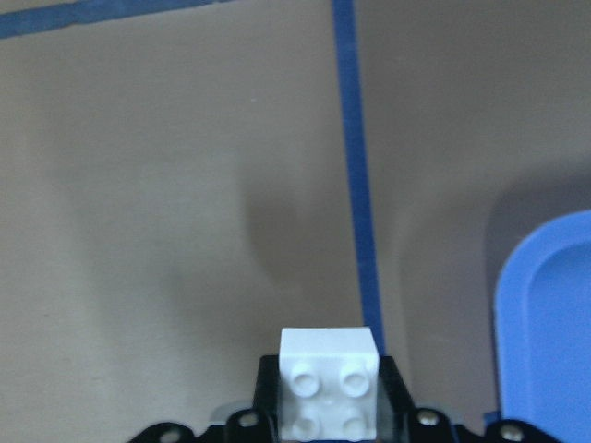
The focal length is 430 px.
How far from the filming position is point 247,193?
21.2 cm

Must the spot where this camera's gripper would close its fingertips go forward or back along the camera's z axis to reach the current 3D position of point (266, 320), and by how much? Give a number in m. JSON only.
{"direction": "forward", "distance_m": 0.067}

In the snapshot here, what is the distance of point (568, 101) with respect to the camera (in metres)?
0.207

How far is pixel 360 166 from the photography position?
21.1 centimetres

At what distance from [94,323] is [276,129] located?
0.139m

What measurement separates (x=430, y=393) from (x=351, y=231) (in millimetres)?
102

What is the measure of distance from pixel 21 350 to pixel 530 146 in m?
0.282

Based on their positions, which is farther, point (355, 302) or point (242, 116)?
point (355, 302)

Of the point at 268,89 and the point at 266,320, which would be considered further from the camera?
the point at 266,320

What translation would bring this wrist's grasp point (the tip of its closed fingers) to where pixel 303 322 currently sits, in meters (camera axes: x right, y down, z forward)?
(-0.009, -0.005, 0.067)

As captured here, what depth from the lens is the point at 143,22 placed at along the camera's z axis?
0.640 ft

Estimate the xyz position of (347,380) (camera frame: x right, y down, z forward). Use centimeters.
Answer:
(1.5, 4.8, 13.1)

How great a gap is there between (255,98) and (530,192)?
0.143 metres

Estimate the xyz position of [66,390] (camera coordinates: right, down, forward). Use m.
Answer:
(-0.126, 0.091, 0.232)

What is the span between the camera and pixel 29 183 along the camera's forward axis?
0.209 m

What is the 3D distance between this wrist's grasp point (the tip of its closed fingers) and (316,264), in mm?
71

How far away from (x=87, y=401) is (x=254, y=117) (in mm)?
179

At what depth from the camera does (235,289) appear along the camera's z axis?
0.731 ft

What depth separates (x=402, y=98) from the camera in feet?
0.672

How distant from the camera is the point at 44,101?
20.1 centimetres

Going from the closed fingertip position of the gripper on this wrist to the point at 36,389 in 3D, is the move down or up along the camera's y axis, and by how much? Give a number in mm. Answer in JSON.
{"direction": "down", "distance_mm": 33}

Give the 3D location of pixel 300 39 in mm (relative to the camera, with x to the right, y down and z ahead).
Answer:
(1, -85, 198)

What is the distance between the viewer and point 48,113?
20.2 centimetres

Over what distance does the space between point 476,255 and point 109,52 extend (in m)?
0.203
